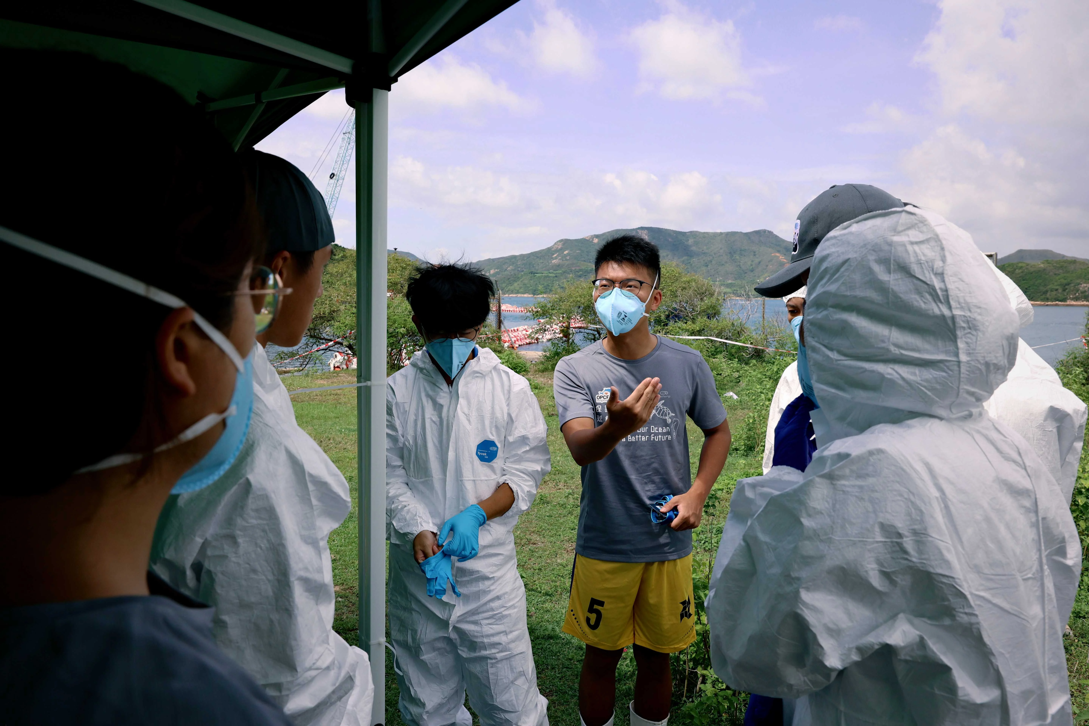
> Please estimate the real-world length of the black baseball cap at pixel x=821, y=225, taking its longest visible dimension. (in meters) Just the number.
0.26
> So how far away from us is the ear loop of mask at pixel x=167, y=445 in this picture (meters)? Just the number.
0.58
